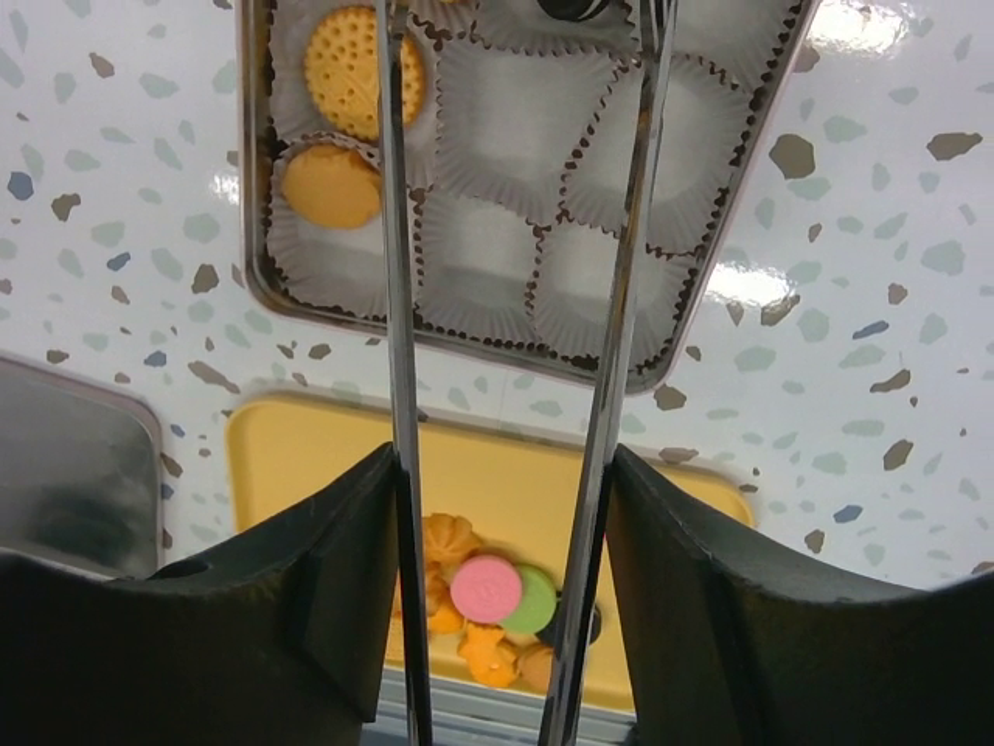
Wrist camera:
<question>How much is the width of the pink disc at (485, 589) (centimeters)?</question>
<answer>Just about 4.3 cm.</answer>
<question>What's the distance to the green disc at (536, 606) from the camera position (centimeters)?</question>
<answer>That's 38.5 cm.</answer>
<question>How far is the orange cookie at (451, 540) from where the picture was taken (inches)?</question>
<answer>It's roughly 14.8 in from the lens.</answer>
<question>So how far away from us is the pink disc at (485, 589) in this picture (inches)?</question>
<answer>Roughly 14.9 in.</answer>
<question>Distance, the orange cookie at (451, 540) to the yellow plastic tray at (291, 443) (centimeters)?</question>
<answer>It's about 11.2 cm.</answer>
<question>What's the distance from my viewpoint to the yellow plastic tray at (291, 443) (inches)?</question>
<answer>14.2 in, roughly.</answer>
